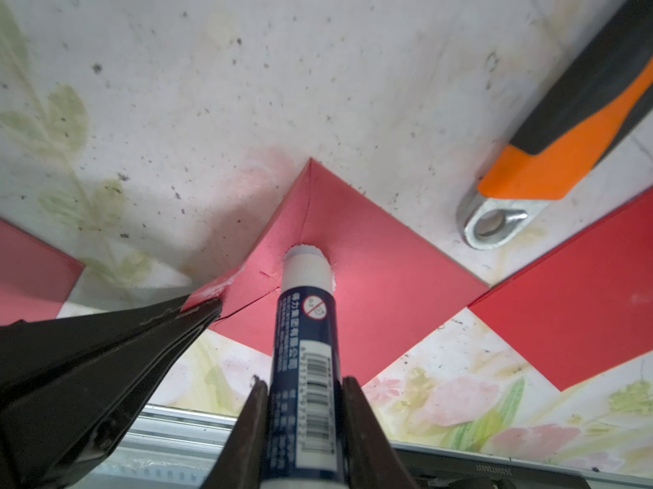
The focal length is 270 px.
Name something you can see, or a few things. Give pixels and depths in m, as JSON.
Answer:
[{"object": "glue stick", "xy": [305, 322], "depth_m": 0.095}, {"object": "orange-and-black wrench", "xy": [591, 126], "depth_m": 0.094}]

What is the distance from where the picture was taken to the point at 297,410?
0.078 metres

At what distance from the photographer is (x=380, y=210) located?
4.74 inches

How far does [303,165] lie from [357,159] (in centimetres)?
2.1

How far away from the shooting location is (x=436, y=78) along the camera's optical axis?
95 mm

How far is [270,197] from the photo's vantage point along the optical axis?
0.376ft

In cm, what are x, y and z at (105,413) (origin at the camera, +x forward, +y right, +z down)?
(8.7, -7.5, 5.3)

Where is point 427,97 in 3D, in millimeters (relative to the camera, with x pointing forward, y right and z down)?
(98, 34, -48)

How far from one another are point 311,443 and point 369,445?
0.052 feet

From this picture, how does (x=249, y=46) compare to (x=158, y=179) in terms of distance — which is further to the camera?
(x=158, y=179)

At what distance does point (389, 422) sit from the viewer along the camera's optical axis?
0.222 m

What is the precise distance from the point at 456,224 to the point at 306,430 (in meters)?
0.099

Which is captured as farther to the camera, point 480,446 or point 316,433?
point 480,446

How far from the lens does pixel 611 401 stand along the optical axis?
0.211 metres

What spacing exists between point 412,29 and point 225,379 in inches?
7.99

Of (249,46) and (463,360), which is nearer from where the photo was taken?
(249,46)

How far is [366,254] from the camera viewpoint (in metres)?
0.133

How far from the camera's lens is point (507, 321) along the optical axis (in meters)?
0.161
